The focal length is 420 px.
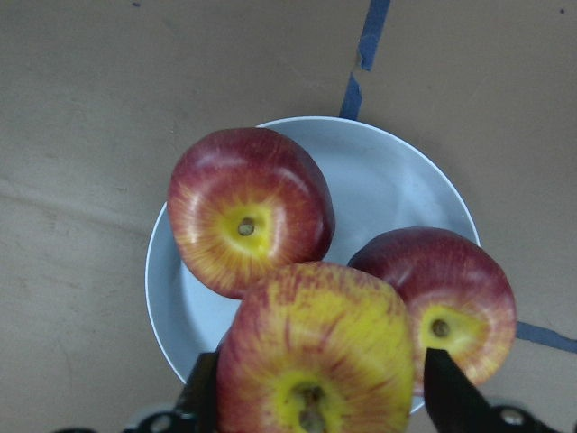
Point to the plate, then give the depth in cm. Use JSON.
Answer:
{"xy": [388, 171], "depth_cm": 22.8}

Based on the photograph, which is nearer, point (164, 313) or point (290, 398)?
point (290, 398)

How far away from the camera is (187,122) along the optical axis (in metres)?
0.234

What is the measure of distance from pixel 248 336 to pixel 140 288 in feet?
0.479

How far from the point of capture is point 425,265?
177 millimetres

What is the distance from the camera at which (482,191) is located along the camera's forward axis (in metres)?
0.234

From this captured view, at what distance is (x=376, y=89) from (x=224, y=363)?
0.164 meters

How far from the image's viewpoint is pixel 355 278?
134 millimetres

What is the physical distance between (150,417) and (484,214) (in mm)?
200

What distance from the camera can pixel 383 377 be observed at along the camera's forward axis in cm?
12.0

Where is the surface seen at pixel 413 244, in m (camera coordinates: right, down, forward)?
(0.053, 0.014, 0.186)

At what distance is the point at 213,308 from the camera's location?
24.5 centimetres

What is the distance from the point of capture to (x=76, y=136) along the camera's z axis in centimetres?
23.7

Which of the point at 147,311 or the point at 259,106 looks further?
the point at 147,311

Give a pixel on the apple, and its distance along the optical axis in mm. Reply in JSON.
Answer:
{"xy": [315, 352], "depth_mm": 120}

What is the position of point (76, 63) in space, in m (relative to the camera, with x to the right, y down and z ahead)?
(-0.121, -0.084, 0.231)

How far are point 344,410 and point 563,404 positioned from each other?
8.18 inches

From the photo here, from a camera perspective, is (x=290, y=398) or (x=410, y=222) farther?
(x=410, y=222)

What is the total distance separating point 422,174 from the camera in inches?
8.73
